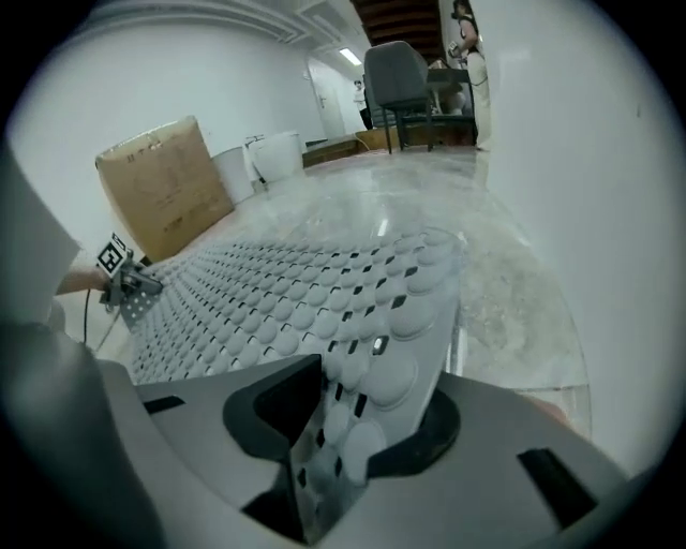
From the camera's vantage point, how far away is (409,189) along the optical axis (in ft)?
1.193

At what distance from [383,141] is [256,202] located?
2096 millimetres

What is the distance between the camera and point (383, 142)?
187.0 centimetres

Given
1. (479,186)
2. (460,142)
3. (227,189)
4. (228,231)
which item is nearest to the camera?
(479,186)

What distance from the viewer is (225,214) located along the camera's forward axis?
2.740 ft

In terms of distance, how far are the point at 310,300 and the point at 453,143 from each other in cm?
265.6

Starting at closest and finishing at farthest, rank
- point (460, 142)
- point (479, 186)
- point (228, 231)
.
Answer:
point (479, 186) < point (228, 231) < point (460, 142)

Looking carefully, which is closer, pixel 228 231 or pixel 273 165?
pixel 228 231

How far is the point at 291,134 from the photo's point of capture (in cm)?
135.4

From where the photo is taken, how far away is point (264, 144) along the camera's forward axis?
1378mm

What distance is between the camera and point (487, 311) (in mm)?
110

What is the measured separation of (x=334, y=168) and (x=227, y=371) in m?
1.223

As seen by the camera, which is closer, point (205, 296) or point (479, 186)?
point (205, 296)

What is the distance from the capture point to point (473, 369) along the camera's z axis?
0.085 m

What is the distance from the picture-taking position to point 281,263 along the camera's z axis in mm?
238

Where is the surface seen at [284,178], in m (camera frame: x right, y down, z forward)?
(-0.602, -0.993, 1.462)

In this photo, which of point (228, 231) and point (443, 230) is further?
point (228, 231)

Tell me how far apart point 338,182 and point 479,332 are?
0.661m

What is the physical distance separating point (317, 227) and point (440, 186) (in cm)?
32.9

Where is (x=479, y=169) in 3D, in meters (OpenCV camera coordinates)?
(0.515, -0.398, 0.437)

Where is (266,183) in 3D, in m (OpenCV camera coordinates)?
(-0.933, -1.109, 1.702)

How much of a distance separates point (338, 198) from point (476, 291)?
15.57 inches

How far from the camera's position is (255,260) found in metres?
0.270
